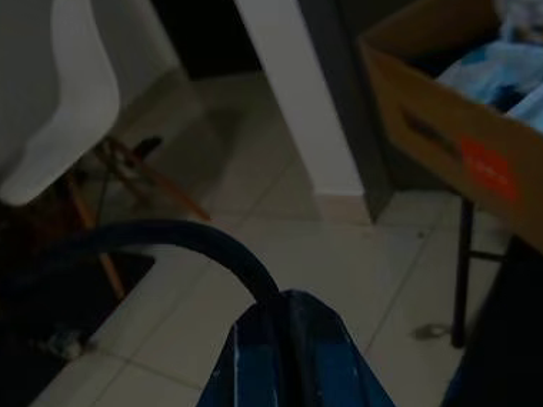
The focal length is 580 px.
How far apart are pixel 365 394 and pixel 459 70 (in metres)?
0.754

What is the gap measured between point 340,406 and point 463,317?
37.51 inches

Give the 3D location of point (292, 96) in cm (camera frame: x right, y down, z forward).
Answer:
(4.1, -21.9, 121.1)

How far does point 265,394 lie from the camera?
7.6 centimetres

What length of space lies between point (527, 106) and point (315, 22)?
22.50 inches

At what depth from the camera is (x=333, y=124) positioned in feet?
3.931

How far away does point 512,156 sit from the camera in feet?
1.847

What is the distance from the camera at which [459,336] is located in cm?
96.1

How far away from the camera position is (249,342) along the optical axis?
0.285 feet

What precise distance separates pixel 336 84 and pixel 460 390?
2.018 feet

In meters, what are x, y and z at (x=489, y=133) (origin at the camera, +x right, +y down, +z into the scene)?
(0.208, -0.067, 0.577)

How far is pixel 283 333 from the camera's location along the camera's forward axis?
91mm

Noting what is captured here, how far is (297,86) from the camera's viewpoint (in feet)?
3.883

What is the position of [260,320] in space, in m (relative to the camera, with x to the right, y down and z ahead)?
(-0.002, 0.019, 0.093)

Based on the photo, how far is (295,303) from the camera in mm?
94

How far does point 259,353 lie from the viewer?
8.4 cm

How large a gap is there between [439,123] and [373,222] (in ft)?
2.196

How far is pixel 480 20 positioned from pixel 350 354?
83.9 cm
